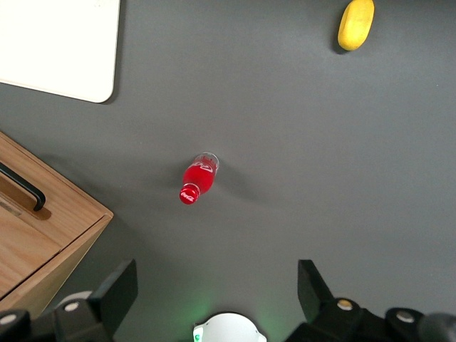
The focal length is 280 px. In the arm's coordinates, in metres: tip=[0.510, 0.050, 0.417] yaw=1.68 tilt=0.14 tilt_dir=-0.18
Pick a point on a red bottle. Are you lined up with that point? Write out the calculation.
Red bottle: at (200, 174)
Spot straight below the gripper: (235, 141)
Gap right in the image ≈ -0.056 m
Gap up in the image ≈ -0.034 m
Image right, in the arm's axes = (cos(yaw), sin(yaw)) = (cos(1.68), sin(1.68)) = (-0.109, 0.994)
Image up, in the arm's axes = (-sin(yaw), cos(yaw)) = (-0.994, -0.109)
Move = gap right × image right + gap up × image up = -0.056 × (-0.109, 0.994) + (-0.034) × (-0.994, -0.109) = (0.040, -0.052) m
Target = tip + move = (0.510, 0.050) + (0.040, -0.052) = (0.550, -0.002) m
Length of the move = √(0.040² + (-0.052)²) = 0.066 m
Lined up (within 0.02 m)? 0.066 ≥ 0.02, so no
